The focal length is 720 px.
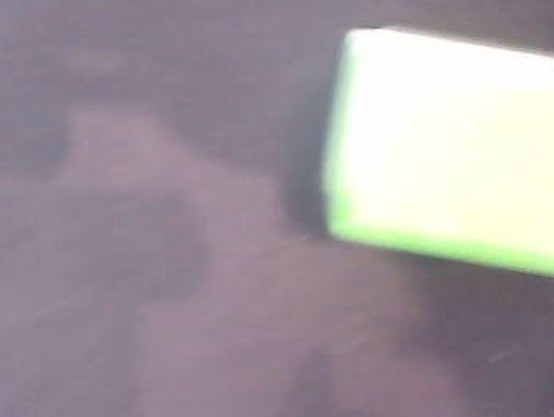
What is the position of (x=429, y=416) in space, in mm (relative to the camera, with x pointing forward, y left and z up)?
(191, -39, -53)

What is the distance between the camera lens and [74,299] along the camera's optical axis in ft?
0.615

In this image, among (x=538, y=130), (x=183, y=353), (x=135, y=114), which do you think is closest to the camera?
(x=538, y=130)

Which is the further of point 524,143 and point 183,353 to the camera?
point 183,353

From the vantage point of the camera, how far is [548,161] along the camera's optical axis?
123mm

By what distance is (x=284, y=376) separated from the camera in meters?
0.190

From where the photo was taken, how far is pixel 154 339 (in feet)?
0.622

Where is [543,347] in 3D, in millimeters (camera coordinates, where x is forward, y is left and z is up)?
(182, -65, -33)

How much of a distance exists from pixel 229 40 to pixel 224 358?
82 mm

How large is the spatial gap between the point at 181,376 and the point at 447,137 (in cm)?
10.4

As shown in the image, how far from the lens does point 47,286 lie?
0.187 metres

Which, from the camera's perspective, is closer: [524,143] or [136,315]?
[524,143]

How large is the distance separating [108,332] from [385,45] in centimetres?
11.0

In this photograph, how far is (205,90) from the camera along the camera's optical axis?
0.165 m

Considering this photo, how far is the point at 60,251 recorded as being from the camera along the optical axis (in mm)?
183

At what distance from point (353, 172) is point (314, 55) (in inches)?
1.59

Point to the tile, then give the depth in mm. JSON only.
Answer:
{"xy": [482, 151], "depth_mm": 124}

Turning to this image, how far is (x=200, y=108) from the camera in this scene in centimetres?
16.6
